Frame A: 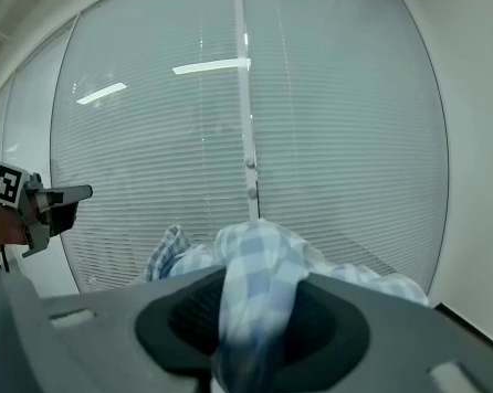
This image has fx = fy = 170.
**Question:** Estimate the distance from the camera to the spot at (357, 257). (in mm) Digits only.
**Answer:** 640

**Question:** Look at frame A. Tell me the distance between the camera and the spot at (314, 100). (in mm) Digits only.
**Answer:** 552

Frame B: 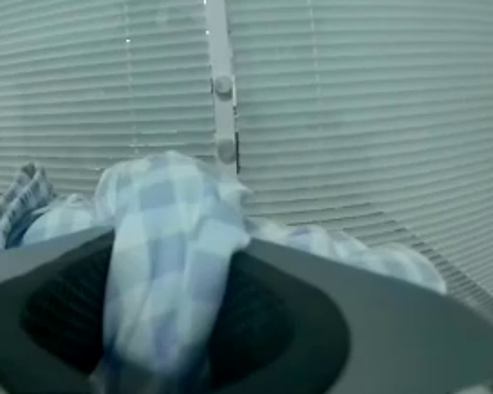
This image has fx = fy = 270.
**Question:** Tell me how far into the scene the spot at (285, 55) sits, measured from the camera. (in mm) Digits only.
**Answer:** 444

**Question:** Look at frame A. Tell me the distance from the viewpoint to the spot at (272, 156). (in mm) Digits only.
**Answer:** 590

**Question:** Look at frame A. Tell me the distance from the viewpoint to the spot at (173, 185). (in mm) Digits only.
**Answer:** 627

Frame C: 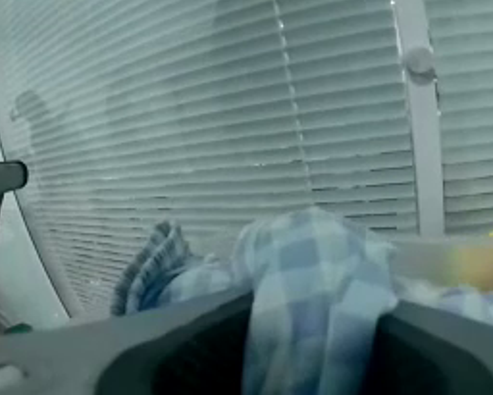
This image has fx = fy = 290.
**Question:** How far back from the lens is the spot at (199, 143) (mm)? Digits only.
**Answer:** 485

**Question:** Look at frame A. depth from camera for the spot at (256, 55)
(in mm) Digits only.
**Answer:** 531

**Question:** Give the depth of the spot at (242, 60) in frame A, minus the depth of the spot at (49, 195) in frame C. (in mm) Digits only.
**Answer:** -265

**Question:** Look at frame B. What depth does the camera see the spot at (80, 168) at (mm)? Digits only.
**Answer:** 487

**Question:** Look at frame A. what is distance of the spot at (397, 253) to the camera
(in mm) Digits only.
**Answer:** 635

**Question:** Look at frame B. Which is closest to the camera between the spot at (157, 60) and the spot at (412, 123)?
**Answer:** spot at (157, 60)

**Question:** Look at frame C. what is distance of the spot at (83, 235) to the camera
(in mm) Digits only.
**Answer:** 771

